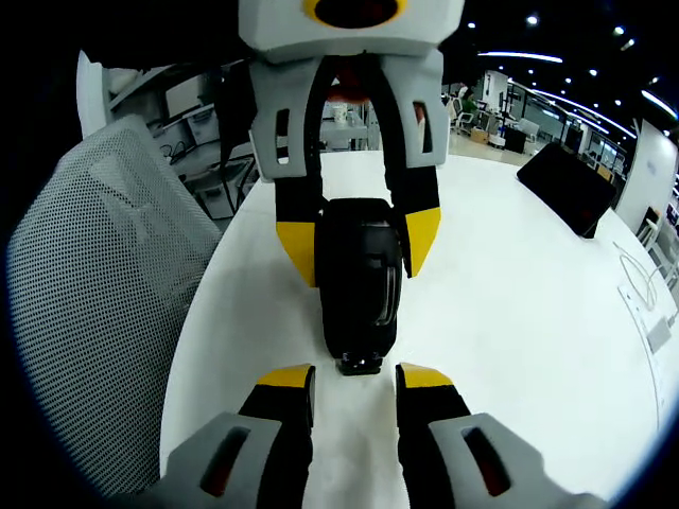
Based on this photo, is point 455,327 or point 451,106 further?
point 451,106

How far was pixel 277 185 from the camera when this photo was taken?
102mm

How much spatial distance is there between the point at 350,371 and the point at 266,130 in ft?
0.47

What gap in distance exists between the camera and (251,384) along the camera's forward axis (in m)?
0.13

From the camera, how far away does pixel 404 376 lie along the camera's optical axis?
0.09m

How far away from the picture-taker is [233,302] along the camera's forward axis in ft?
0.58

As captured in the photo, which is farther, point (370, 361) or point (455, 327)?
point (455, 327)

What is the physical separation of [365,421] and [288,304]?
0.11 metres

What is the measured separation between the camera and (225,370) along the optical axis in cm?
13.2

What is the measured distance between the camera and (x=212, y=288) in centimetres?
18.7

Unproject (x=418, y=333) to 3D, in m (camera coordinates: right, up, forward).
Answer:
(0.051, -0.053, 0.153)

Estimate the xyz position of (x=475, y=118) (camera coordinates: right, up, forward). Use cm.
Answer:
(262.5, 294.6, 342.7)

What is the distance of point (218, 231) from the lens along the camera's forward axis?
0.25 meters

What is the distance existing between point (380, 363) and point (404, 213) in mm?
90

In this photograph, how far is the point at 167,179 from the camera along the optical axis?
0.18m

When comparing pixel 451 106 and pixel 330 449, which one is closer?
pixel 330 449

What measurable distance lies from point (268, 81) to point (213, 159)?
1048mm

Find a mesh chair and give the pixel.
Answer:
(94, 309)
